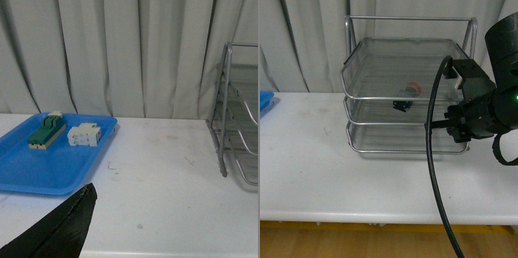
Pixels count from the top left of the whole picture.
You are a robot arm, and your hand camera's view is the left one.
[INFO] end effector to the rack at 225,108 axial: 15.3 inches
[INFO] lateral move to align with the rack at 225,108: right: 5.1 inches
